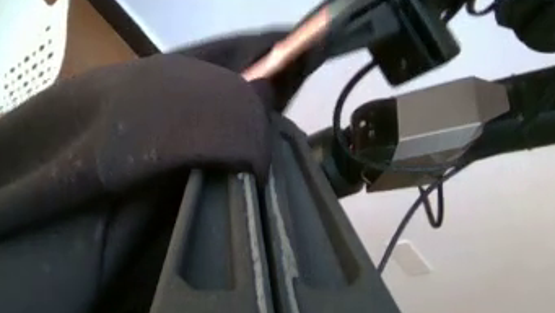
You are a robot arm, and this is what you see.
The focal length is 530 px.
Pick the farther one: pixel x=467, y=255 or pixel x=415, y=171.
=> pixel x=467, y=255
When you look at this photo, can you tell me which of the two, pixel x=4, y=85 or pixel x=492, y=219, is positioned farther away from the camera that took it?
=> pixel x=492, y=219
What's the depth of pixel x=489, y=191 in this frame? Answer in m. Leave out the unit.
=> 1.73
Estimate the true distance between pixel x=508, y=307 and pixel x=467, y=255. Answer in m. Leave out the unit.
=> 0.29
